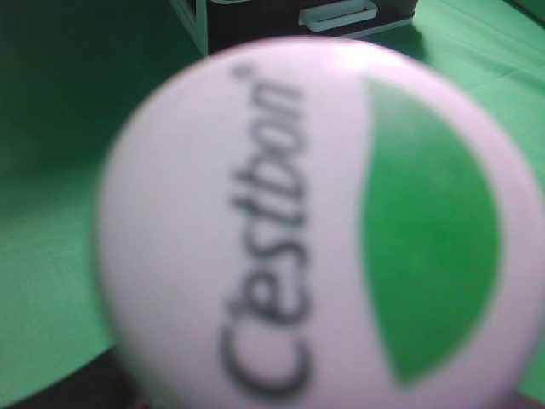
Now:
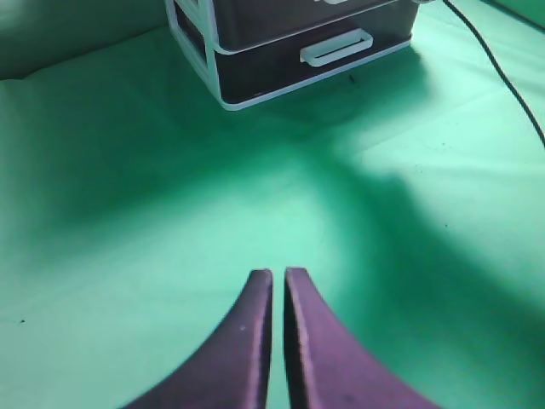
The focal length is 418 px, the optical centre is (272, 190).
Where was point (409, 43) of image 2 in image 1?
[410, 20]
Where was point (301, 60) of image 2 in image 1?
[300, 22]
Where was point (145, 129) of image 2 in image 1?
[120, 79]
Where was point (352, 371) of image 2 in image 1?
on the gripper
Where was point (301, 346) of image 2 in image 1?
on the gripper
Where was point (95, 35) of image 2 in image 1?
out of view
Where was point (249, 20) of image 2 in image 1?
out of view
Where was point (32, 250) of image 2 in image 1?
out of view
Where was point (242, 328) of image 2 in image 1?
on the gripper
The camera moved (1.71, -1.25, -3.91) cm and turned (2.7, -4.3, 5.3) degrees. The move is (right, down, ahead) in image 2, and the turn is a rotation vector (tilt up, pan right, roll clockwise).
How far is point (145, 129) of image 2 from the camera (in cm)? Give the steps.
In image 1: (120, 79)
Lens distortion: small
With the camera's turn undone = (120, 79) rotated by (-2.7, 4.3, -5.3) degrees = (148, 115)
Shift in y = 115 - 129 = -14 px
Pixels from centre = 115 - 190 = -75 px
Depth = (focal length · move down - pixels from centre · move ahead) / shift = (418 · (-1.25) - (-75) · (-3.91)) / (-14) = (-522.5 - 293.25) / (-14) = -815.75 / (-14) = 58.3 cm
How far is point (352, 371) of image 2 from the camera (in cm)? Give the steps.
In image 1: it moves with the camera, so can't triangulate
Estimated depth ≈ 7.1 cm
